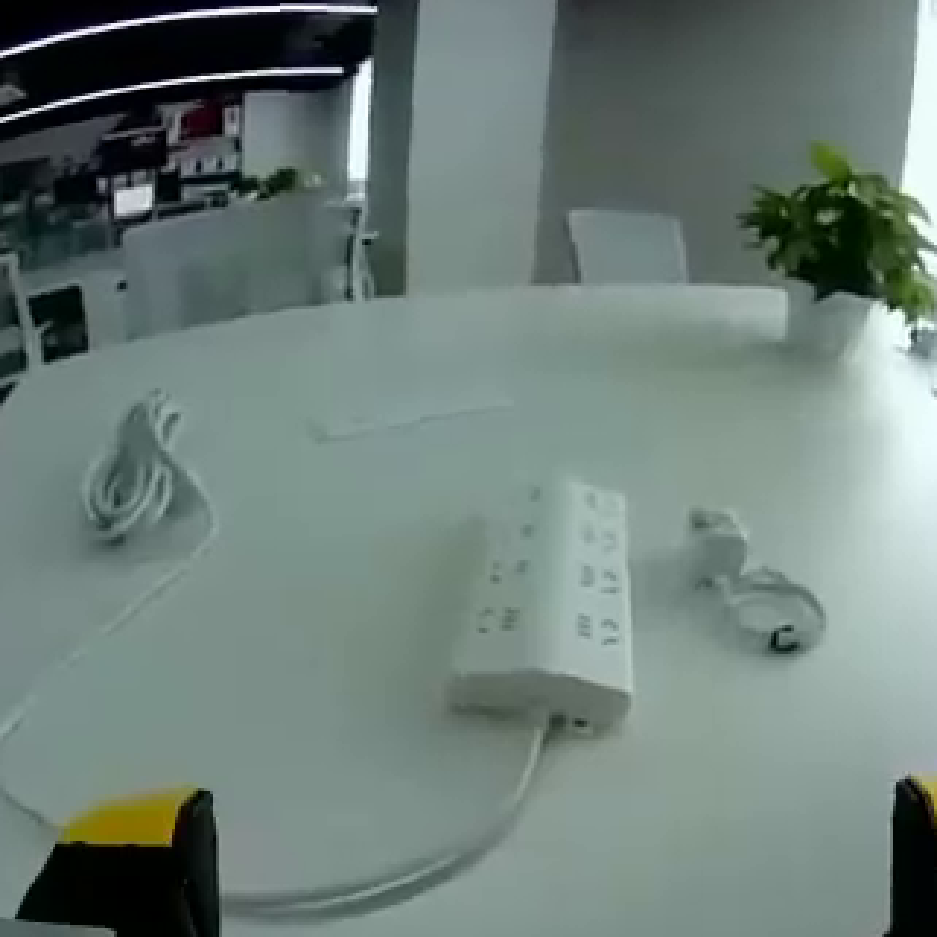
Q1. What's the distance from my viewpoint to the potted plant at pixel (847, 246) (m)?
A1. 0.819m

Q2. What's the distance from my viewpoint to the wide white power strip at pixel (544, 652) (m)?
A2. 0.301m

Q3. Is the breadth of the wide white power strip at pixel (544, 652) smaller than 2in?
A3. no

